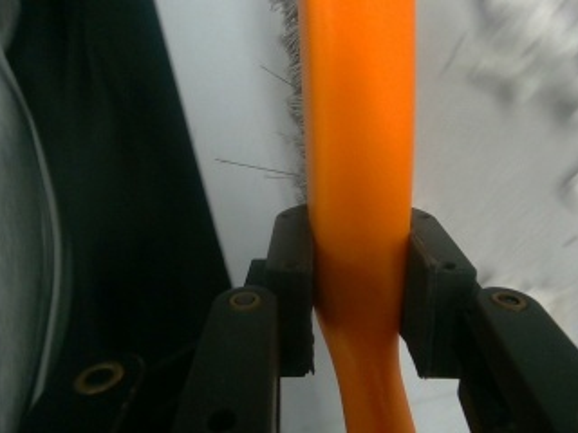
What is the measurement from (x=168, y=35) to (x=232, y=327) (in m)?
0.193

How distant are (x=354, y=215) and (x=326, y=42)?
0.036 meters

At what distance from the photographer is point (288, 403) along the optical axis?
18.3cm

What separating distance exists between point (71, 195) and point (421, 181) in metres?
0.241

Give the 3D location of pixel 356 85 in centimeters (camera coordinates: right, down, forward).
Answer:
(1.4, -2.6, 7.8)

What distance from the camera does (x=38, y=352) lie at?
0.885 ft

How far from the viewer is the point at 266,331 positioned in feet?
0.211

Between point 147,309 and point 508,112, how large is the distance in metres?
0.245

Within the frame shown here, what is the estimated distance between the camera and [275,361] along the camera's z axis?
0.058 meters

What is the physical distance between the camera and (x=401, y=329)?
91mm

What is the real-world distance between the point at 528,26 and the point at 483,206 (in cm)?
8.4

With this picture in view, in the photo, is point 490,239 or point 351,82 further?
point 490,239

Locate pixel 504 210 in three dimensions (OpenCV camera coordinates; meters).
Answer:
(0.095, -0.003, 0.166)

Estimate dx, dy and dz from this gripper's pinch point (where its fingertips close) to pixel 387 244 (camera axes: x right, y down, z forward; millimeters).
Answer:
(5, -2, -26)

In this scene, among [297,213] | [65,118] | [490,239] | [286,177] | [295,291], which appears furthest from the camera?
[65,118]

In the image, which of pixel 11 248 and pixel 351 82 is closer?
pixel 351 82

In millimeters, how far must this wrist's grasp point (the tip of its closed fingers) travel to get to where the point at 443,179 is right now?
85

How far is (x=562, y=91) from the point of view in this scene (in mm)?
162

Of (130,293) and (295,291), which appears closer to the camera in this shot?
(295,291)

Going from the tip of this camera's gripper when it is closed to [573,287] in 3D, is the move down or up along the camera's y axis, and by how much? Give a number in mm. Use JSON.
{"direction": "down", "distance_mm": 22}

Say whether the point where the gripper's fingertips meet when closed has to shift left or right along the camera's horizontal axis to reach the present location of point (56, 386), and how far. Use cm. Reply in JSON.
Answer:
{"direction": "left", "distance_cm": 5.0}

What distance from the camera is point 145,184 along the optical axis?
278 millimetres

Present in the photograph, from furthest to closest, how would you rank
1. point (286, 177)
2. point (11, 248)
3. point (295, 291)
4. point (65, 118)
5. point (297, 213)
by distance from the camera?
point (65, 118) > point (11, 248) > point (286, 177) > point (297, 213) > point (295, 291)

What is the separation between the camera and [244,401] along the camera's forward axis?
0.165 ft

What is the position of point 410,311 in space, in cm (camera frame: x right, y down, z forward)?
(2.7, 2.1, 8.5)

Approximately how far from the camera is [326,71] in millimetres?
79

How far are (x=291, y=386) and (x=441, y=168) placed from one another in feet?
0.402
